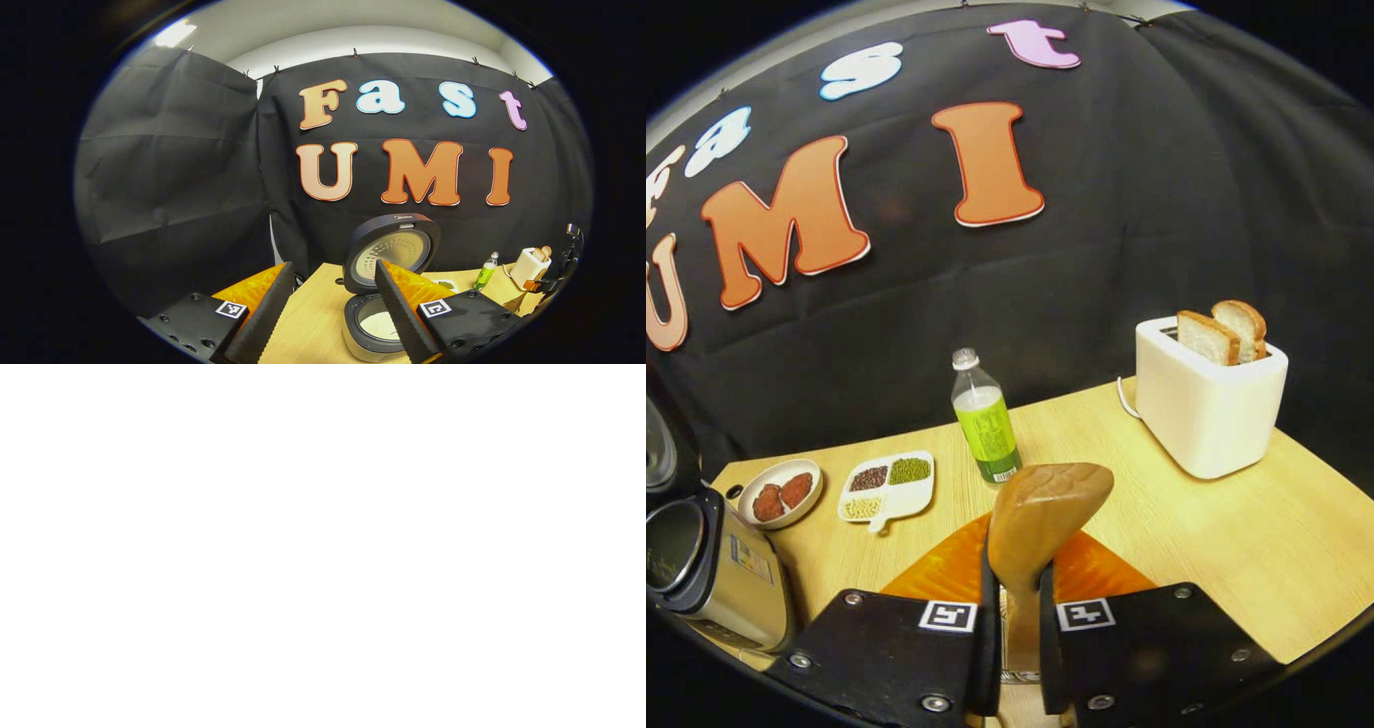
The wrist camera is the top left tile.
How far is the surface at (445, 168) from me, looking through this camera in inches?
about 24 in
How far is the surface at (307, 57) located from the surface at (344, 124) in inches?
about 27 in
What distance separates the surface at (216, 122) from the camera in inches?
about 28 in
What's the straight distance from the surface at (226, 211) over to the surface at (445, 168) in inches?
about 40 in
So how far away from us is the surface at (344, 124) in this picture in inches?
about 31 in
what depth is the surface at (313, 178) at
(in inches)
about 35 in
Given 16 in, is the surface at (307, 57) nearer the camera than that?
no
